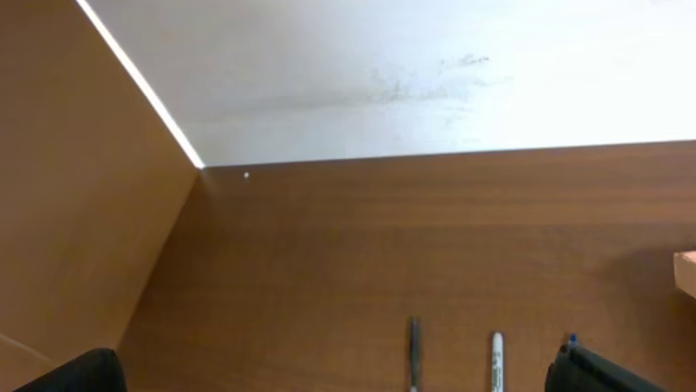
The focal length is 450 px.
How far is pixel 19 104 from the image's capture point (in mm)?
528

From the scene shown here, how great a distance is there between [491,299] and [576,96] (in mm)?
310

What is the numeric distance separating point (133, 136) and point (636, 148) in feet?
2.534

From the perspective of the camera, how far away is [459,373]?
51.4 centimetres

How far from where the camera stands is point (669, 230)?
1.867ft

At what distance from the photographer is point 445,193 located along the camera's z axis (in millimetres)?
694

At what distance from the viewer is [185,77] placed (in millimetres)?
713

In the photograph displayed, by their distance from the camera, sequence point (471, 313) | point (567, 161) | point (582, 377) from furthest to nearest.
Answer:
point (567, 161) → point (471, 313) → point (582, 377)

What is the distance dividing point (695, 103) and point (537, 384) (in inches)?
17.32

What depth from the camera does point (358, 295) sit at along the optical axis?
61.3 cm

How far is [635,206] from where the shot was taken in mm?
604

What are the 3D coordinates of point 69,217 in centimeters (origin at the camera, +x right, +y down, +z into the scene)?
(-37.2, 2.8, 58.3)

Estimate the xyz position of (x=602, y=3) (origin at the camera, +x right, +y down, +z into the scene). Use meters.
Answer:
(0.298, -0.225, 0.530)

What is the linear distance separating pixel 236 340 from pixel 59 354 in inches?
8.76

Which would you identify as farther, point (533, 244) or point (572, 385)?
point (533, 244)

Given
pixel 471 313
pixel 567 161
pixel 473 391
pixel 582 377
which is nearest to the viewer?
pixel 582 377

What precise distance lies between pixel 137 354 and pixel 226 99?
41.7cm

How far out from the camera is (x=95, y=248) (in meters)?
0.622

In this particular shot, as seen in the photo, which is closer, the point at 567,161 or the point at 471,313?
the point at 471,313

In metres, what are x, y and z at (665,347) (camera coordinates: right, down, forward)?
(0.347, 0.166, 0.482)

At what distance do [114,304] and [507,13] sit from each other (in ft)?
2.210

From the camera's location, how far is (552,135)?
0.689 meters

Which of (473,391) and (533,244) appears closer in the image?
(473,391)
